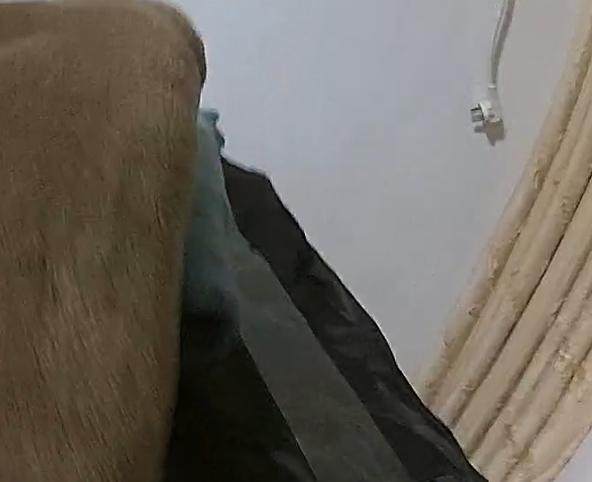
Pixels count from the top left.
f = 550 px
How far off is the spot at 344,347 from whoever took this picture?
The spot at 344,347 sits about 313 mm away.
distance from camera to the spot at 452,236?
1053 mm, roughly.
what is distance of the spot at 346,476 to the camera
I'd say 232 mm.
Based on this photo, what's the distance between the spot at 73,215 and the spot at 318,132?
~809 mm
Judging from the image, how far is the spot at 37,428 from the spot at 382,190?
I'd say 914 mm.
